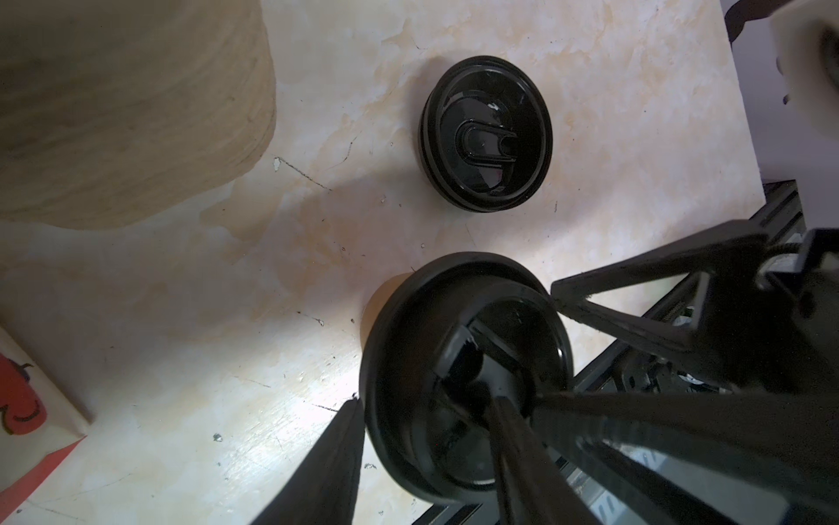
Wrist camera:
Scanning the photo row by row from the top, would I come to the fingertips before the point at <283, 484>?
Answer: Yes
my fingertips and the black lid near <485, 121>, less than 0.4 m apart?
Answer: Yes
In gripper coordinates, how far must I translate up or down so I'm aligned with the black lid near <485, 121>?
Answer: 0.072 m up
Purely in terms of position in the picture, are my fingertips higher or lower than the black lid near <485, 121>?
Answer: Lower
